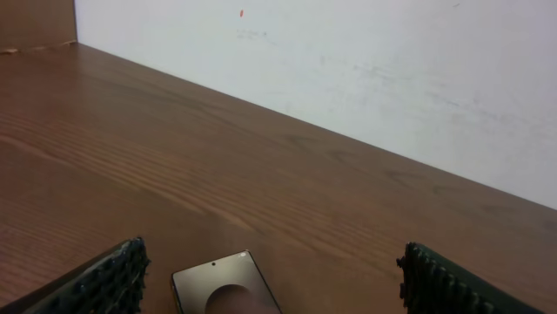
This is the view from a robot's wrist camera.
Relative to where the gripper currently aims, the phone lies 2.0 inches left and 5.3 inches down.
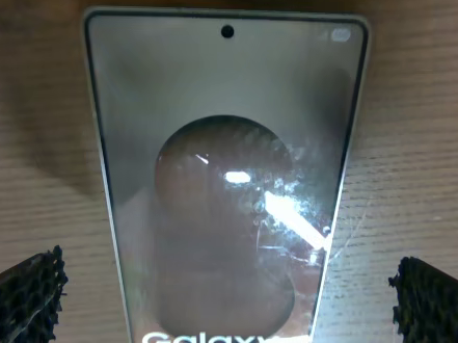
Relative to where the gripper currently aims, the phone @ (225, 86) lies 0.1 inches left and 1.9 inches up.
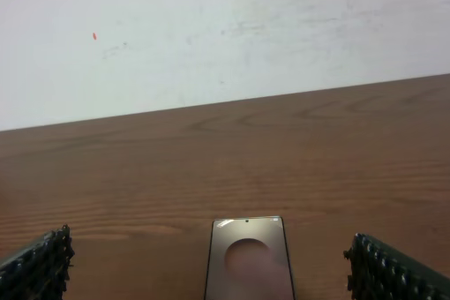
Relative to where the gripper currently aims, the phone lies 1.3 inches right and 6.0 inches down.
